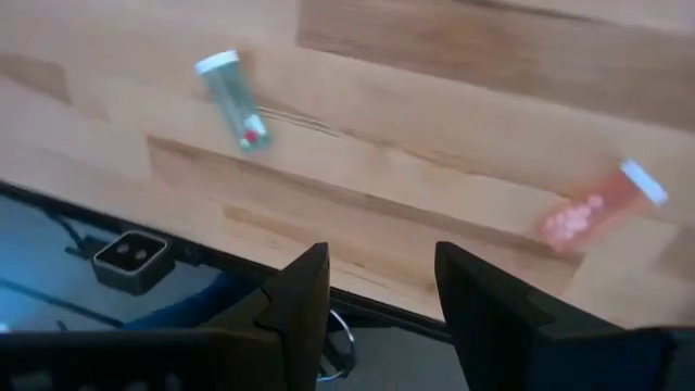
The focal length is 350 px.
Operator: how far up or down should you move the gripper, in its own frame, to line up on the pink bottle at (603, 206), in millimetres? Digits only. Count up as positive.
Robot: -26
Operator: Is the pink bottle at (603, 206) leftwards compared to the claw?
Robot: no
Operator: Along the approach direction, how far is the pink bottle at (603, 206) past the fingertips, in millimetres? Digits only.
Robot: 104
